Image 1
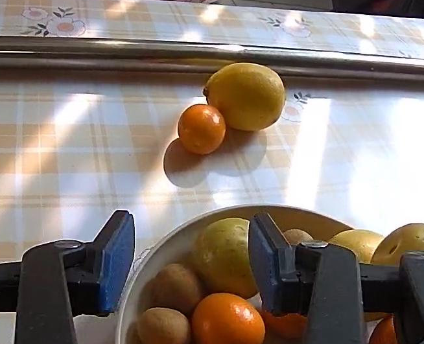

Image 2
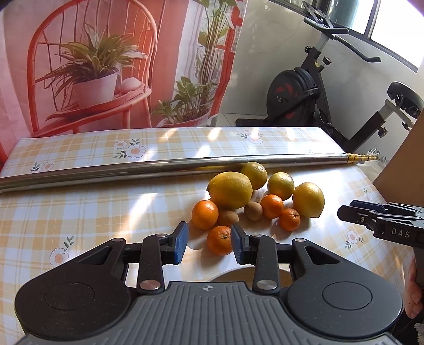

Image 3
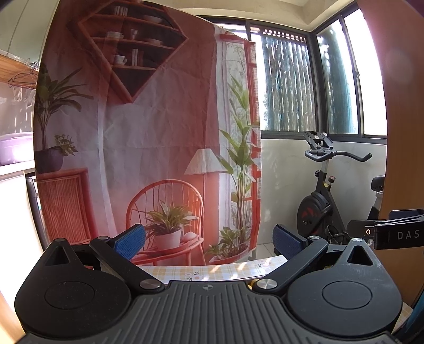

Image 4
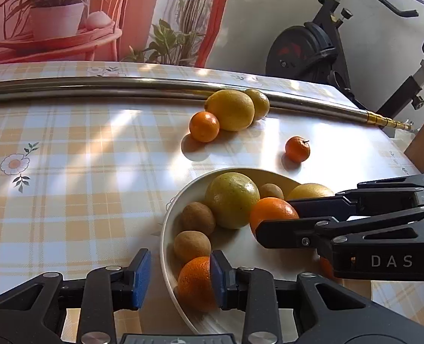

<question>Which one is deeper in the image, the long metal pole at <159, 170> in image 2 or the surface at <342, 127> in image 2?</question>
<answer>surface at <342, 127> in image 2</answer>
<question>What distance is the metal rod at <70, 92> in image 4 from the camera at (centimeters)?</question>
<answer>32.5</answer>
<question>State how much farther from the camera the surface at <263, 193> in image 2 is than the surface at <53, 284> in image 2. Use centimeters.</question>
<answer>29.1</answer>
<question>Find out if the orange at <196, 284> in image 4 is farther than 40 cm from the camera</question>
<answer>No</answer>
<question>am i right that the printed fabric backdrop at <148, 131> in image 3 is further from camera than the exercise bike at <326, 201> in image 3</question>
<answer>No</answer>
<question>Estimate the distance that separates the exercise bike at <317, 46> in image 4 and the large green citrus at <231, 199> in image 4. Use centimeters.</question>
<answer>126.2</answer>
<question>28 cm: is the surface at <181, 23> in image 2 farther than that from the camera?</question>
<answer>Yes</answer>
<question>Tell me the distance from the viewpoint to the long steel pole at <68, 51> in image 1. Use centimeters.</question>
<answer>38.0</answer>
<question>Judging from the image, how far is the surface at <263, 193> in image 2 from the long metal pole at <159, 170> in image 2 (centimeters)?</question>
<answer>18.2</answer>
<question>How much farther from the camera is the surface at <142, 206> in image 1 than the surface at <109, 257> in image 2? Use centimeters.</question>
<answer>24.9</answer>
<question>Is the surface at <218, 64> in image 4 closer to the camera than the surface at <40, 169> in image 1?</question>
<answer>No</answer>
